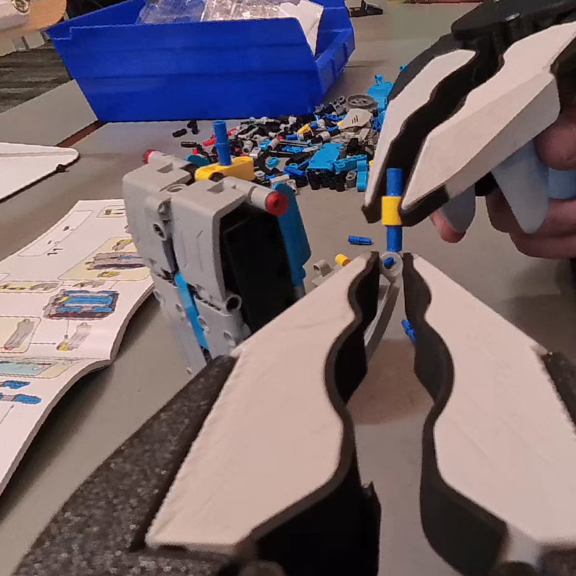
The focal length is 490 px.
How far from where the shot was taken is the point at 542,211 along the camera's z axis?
17.4 centimetres

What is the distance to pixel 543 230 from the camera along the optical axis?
212 millimetres

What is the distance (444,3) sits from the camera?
1.062m

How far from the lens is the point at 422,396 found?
0.230 m

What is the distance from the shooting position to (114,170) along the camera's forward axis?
53.2cm

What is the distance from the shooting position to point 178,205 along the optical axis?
184 mm

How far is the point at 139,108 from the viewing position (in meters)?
0.631
